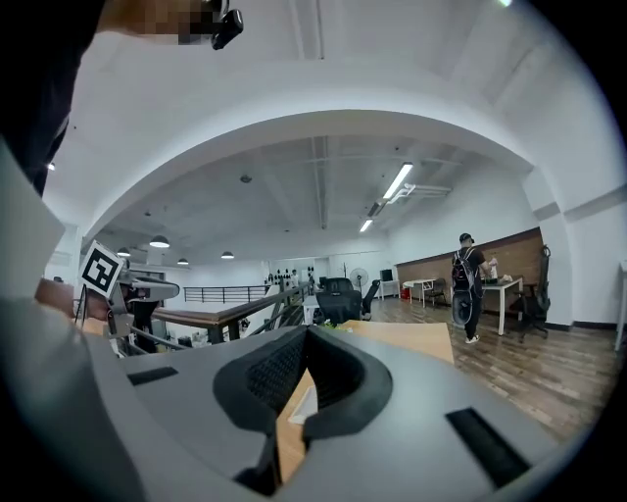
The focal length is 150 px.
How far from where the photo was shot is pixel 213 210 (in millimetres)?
4190

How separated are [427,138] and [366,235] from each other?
4.966m

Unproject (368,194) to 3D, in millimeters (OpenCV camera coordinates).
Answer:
(1737, -1774, 4103)

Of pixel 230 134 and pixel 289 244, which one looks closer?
pixel 230 134

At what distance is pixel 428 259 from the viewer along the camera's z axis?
12.740 feet

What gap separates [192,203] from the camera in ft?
11.811

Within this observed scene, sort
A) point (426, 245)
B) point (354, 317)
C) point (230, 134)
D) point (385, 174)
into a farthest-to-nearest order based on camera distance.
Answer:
point (426, 245) > point (385, 174) > point (354, 317) > point (230, 134)

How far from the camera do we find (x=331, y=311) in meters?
1.641

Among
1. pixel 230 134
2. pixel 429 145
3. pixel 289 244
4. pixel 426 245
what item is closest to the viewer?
pixel 230 134

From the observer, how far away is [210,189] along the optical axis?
3199 mm

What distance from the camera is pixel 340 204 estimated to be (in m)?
4.695

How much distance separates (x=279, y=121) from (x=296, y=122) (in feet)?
0.362

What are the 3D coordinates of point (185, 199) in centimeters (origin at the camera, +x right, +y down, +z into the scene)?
(-353.6, -154.3, 334.0)

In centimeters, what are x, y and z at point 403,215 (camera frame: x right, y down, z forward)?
(337.5, -141.6, 483.2)

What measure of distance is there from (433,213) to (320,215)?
3530mm

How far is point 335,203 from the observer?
182.67 inches

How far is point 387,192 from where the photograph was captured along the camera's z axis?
297.8 cm

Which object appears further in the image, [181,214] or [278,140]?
[181,214]

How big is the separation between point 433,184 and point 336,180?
2592 millimetres

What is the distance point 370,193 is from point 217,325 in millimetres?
4614

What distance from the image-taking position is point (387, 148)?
2360 mm

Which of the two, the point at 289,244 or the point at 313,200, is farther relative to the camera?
the point at 289,244

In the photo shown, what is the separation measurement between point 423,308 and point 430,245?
1814mm
